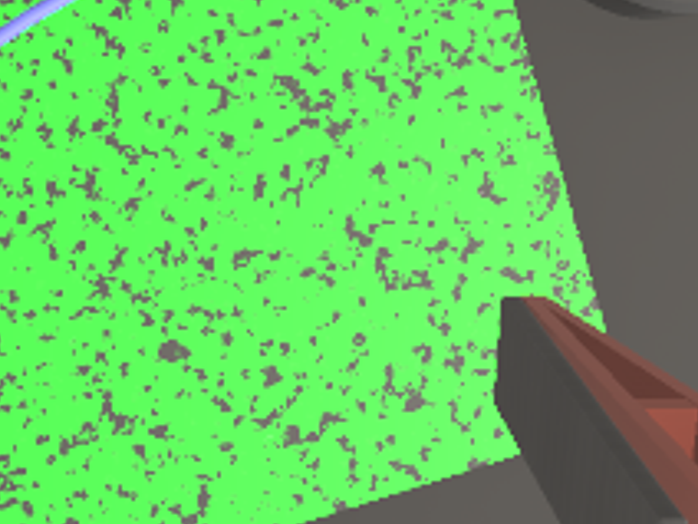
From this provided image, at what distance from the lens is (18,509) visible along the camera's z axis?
0.335 metres

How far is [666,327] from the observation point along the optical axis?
37.7 centimetres

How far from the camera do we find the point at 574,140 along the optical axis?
0.363 m

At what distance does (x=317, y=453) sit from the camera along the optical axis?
353mm
